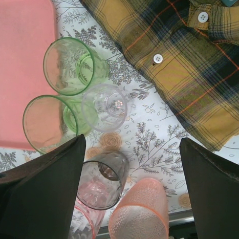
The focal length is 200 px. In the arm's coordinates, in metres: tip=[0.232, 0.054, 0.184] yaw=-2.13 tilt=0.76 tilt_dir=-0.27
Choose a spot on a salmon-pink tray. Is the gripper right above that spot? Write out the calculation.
Salmon-pink tray: at (5, 70)
Spot straight below the gripper: (162, 111)
Gap right in the image ≈ -0.286 m
Gap up in the image ≈ 0.067 m
Image right, in the arm's axes = (cos(yaw), sin(yaw)) = (cos(-2.13), sin(-2.13)) = (-0.531, -0.848)
Image up, in the arm's axes = (-sin(yaw), cos(yaw)) = (0.848, -0.531)
Move = gap right × image right + gap up × image up = -0.286 × (-0.531, -0.848) + 0.067 × (0.848, -0.531) = (0.209, 0.207) m
Goal = tip + move = (0.232, 0.054) + (0.209, 0.207) = (0.441, 0.261) m
Distance to move = √(0.209² + 0.207²) = 0.294 m
Lined up (within 0.02 m)? 0.294 ≥ 0.02, so no
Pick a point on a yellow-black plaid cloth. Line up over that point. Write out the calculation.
Yellow-black plaid cloth: at (215, 70)
Spot straight below the gripper: (162, 111)
Gap right in the image ≈ 0.071 m
Gap up in the image ≈ 0.060 m
Image right, in the arm's axes = (cos(yaw), sin(yaw)) = (cos(-2.13), sin(-2.13)) = (-0.531, -0.848)
Image up, in the arm's axes = (-sin(yaw), cos(yaw)) = (0.848, -0.531)
Move = gap right × image right + gap up × image up = 0.071 × (-0.531, -0.848) + 0.060 × (0.848, -0.531) = (0.013, -0.092) m
Goal = tip + move = (0.232, 0.054) + (0.013, -0.092) = (0.245, -0.038) m
Distance to move = √(0.013² + (-0.092)²) = 0.093 m
Already lined up (within 0.02 m)? 0.093 ≥ 0.02, so no
